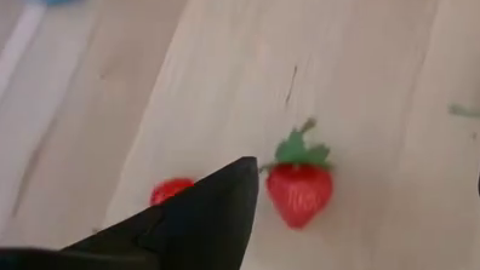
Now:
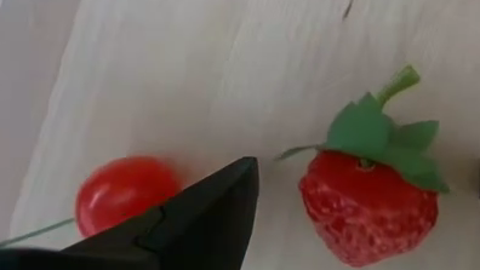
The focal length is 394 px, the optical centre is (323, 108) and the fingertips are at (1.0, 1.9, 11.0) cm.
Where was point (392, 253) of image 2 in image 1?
[313, 214]
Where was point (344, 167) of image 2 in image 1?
[286, 170]
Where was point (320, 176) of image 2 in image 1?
[275, 176]
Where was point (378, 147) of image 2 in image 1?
[301, 156]
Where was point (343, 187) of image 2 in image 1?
[286, 179]
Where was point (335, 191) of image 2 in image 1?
[282, 182]
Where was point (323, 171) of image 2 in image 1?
[276, 173]
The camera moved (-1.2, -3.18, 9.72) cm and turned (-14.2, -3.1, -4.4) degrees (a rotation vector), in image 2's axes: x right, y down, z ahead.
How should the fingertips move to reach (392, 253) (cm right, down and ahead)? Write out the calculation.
In image 1: (313, 214)
Lens distortion: small
Corrected for the turn = (313, 214) rotated by (14.2, 3.1, 4.4) degrees = (330, 114)
Disparity in y = 114 - 253 = -139 px
Pixels from centre = 114 - 108 = 6 px
Depth = (focal length · move down - pixels from centre · move ahead) / disparity = (394 · (-3.18) - 6 · 9.72) / (-139) = (-1252.92 - 58.32) / (-139) = -1311.24 / (-139) = 9.4 cm
Right of the camera = (x - centre x) · depth / focal length = (392 - 323) · 9.4 / 394 = 1.6 cm
Down from the camera = (y - centre y) · depth / focal length = (253 - 108) · 9.4 / 394 = 3.5 cm
From the fingertips = (right, down, depth) - fingertips = (1.6, 3.5, 9.4) - (1.0, 1.9, 11.0) = (0.6, 1.6, -1.6) cm
Between the fingers? yes
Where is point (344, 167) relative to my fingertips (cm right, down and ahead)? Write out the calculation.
In image 1: (286, 170)
Lens distortion: small
Corrected for the turn = (286, 170) rotated by (14.2, 3.1, 4.4) degrees = (307, 70)
Disparity in y = 70 - 167 = -97 px
Pixels from centre = 70 - 108 = -38 px
Depth = (focal length · move down - pixels from centre · move ahead) / disparity = (394 · (-3.18) - (-38) · 9.72) / (-97) = (-1252.92 - (-369.36)) / (-97) = -883.56 / (-97) = 9.1 cm
Right of the camera = (x - centre x) · depth / focal length = (344 - 323) · 9.1 / 394 = 0.5 cm
Down from the camera = (y - centre y) · depth / focal length = (167 - 108) · 9.1 / 394 = 1.4 cm
From the fingertips = (right, down, depth) - fingertips = (0.5, 1.4, 9.1) - (1.0, 1.9, 11.0) = (-0.5, -0.5, -1.9) cm
Between the fingers? maybe
